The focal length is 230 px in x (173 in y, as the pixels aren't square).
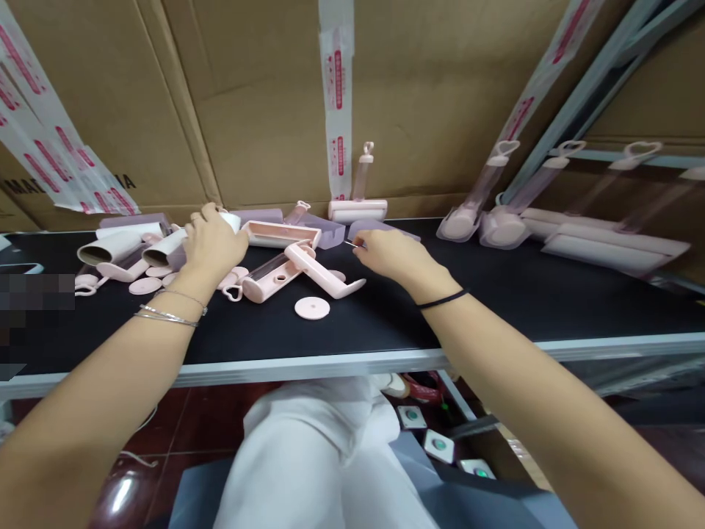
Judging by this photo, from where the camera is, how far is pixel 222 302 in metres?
0.25

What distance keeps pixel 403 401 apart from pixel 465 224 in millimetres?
869

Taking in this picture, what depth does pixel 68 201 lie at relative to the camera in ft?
1.08

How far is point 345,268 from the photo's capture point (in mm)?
377

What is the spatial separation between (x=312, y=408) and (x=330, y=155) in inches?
21.29

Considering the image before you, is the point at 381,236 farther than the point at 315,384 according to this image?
No

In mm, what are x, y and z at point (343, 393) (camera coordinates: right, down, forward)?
(-21, 299, 420)

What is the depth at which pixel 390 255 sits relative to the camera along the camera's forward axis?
263 mm

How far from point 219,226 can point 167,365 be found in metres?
0.19

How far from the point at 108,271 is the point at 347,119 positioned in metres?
0.48

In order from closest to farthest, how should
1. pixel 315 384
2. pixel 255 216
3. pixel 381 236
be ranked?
pixel 381 236 < pixel 315 384 < pixel 255 216

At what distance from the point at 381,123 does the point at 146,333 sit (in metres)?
0.52

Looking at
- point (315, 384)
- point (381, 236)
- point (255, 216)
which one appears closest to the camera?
point (381, 236)

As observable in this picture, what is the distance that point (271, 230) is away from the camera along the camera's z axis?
35.1 cm

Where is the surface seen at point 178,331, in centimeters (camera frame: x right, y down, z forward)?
(-14.8, 7.7, 17.0)

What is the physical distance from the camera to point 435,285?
24.3 cm

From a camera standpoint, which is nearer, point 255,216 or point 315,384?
point 315,384

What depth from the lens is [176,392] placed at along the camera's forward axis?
73.8 centimetres

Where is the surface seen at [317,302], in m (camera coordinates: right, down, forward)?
(-0.042, 0.059, 0.270)

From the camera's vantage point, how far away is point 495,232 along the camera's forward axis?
0.45 meters

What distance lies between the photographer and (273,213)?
452 mm

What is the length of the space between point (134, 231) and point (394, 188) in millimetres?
503

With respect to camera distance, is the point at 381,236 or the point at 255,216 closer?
the point at 381,236
